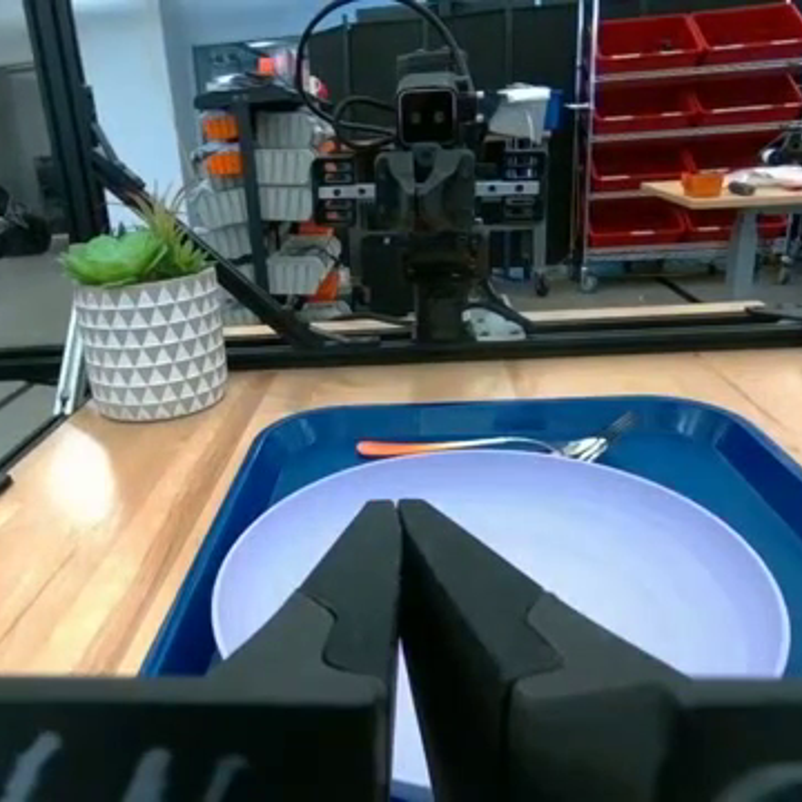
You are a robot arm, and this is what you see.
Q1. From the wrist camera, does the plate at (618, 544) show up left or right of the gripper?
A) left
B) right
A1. B)

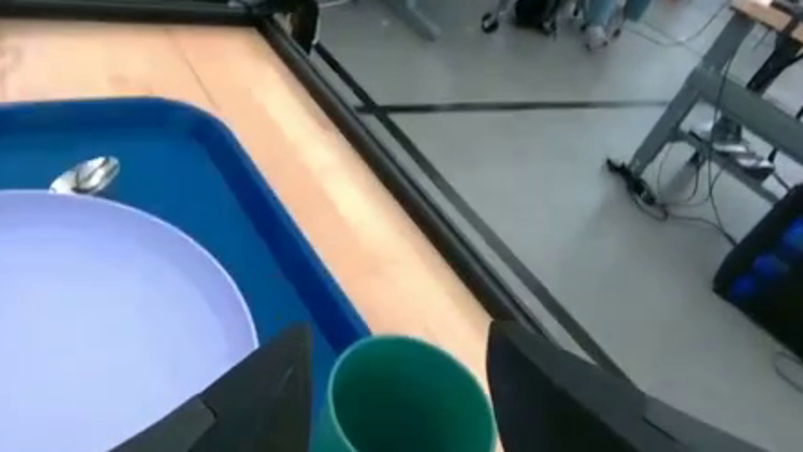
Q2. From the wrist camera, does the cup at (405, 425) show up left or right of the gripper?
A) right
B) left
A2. A)

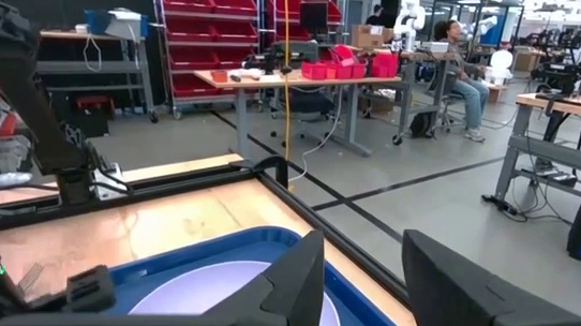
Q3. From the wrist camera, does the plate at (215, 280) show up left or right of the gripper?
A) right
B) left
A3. B)

